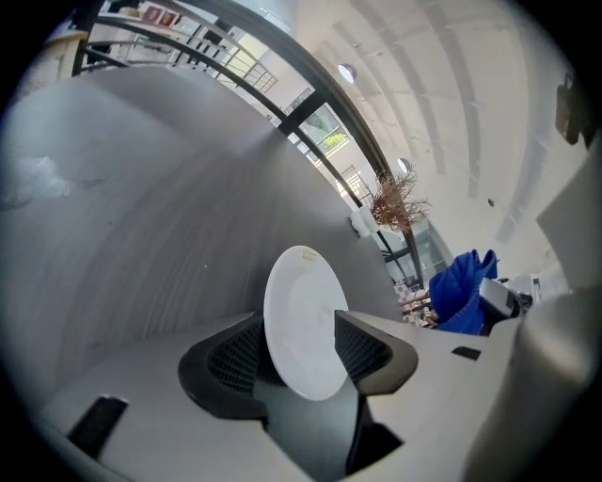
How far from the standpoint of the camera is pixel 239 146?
0.22 metres

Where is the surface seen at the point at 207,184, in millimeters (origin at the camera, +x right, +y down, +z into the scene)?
(-108, -67, 141)

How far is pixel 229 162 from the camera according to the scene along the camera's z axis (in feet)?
0.60

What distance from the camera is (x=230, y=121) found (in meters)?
0.23

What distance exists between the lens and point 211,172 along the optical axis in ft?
0.50

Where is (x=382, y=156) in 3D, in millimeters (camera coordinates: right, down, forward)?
(367, -388, 530)

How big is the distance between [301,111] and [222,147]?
1.472 feet

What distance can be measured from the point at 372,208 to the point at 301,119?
441 millimetres

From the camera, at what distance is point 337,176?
65.0 cm

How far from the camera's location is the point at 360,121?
1.431 ft

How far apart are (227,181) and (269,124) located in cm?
36.1

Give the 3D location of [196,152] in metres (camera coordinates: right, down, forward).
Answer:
(-0.136, -0.117, 0.142)

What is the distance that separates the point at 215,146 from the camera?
174 mm

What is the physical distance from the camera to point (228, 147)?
0.20 metres

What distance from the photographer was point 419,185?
391.1cm

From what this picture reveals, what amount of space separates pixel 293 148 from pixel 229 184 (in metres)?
0.35
